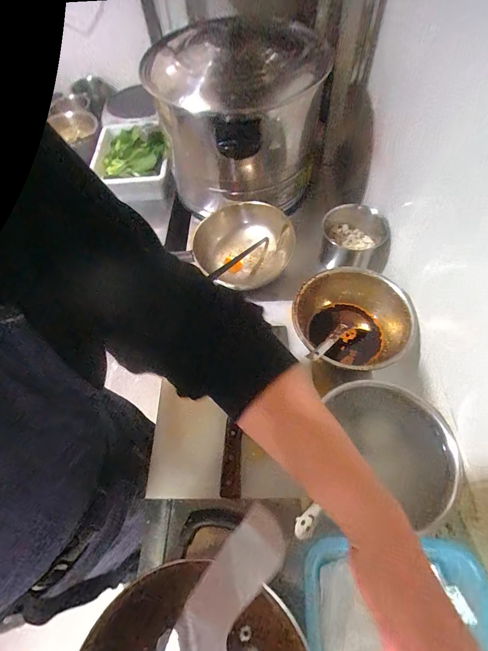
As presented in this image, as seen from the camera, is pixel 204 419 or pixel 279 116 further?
pixel 279 116

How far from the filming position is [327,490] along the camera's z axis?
27.6 cm

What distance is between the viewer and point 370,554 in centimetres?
24.6

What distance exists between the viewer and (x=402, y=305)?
0.610m

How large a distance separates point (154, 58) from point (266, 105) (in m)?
0.318

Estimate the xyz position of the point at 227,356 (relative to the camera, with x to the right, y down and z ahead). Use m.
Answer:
(-0.018, 0.034, 0.362)

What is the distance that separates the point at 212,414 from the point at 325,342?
22.9 cm

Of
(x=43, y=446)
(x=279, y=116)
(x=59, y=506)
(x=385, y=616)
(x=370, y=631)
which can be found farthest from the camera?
(x=279, y=116)

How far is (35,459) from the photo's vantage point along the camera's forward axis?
0.907 feet

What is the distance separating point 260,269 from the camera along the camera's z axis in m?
0.792

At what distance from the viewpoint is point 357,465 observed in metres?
0.280

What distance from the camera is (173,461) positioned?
1.838 ft

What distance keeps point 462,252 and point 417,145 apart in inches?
10.71

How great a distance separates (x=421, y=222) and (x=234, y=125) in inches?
17.47

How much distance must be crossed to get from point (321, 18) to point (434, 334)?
0.712 meters

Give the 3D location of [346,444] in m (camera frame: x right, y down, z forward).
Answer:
(0.089, 0.104, 0.289)

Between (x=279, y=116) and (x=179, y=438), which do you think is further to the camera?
(x=279, y=116)

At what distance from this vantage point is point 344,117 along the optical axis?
32.03 inches

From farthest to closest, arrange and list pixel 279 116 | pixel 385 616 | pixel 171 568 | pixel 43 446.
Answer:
pixel 279 116 → pixel 171 568 → pixel 43 446 → pixel 385 616

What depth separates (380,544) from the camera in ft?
0.799

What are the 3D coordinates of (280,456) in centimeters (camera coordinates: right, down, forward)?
(3.4, 12.4, 31.3)

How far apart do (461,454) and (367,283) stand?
0.330 meters

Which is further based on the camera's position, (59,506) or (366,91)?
(366,91)
